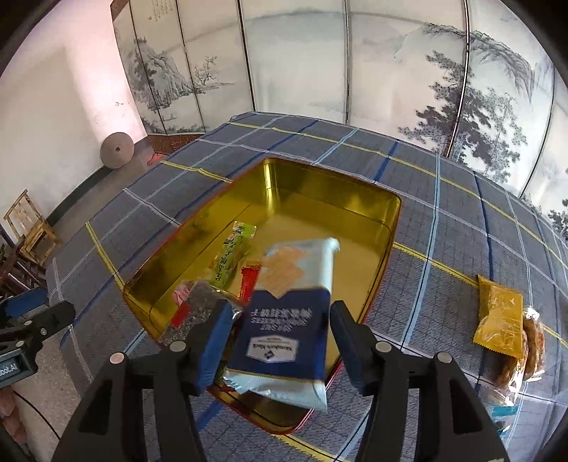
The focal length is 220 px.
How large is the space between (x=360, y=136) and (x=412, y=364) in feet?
1.553

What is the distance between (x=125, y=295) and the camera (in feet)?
0.491

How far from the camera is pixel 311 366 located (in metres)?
0.092

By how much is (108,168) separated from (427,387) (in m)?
3.067

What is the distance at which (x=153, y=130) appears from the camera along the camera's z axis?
1.583 meters

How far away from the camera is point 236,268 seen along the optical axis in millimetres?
217

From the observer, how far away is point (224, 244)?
8.49 inches

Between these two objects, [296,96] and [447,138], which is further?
[296,96]

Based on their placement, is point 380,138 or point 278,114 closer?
point 380,138

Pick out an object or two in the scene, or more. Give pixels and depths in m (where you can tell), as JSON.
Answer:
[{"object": "red sachet", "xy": [249, 281]}, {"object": "yellow packet", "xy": [501, 316]}, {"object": "gold-lined tin", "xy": [387, 227]}, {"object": "worktop", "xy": [444, 220], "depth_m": 0.240}, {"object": "green stick pack", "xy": [233, 254], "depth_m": 0.211}, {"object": "soda cracker pack", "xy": [288, 320], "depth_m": 0.114}]

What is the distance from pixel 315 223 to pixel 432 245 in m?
0.148

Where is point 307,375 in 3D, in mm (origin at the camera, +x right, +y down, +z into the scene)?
(13, 61, 89)

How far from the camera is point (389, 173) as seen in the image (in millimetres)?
314

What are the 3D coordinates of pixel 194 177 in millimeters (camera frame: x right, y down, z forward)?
(-149, -118, 346)

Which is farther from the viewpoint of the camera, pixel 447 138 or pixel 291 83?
pixel 291 83

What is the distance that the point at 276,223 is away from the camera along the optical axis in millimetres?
255

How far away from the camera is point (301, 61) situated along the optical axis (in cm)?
71.4

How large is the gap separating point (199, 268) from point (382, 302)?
18.6cm
